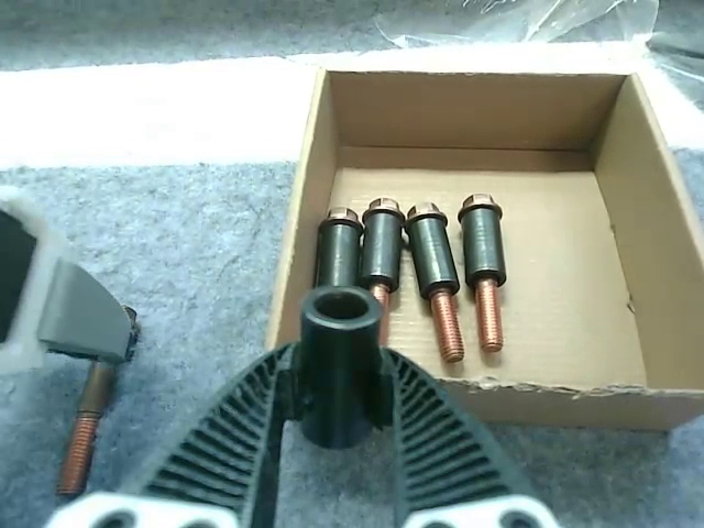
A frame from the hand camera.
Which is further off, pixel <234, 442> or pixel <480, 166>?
pixel <480, 166>

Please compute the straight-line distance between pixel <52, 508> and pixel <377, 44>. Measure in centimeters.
approx. 31.0 cm

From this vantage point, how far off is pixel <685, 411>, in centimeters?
approx. 17.0 cm

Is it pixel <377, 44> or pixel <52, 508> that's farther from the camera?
pixel <377, 44>

